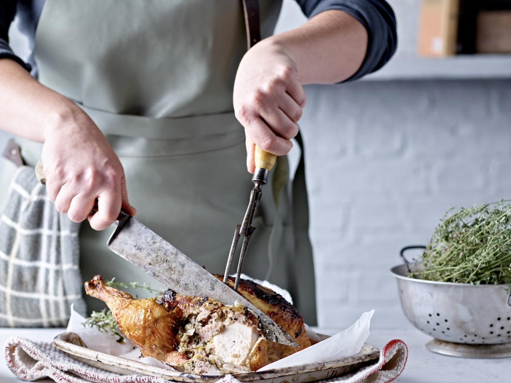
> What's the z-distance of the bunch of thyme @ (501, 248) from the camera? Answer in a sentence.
The picture puts the bunch of thyme @ (501, 248) at a depth of 1.5 m.
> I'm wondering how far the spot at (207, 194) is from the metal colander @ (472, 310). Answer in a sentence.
The actual distance between the metal colander @ (472, 310) and the spot at (207, 194) is close to 0.5 m.
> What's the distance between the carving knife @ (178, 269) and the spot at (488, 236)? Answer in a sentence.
A string stretched from the carving knife @ (178, 269) to the spot at (488, 236) would measure 0.4 m.
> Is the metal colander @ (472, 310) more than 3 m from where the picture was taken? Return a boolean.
False
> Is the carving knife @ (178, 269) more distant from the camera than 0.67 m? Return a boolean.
True
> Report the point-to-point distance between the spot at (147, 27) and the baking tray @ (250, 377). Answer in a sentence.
The vector from the spot at (147, 27) to the baking tray @ (250, 377) has a length of 0.6 m.
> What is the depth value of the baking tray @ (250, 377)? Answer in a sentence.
In this image, the depth of the baking tray @ (250, 377) is roughly 1.3 m.
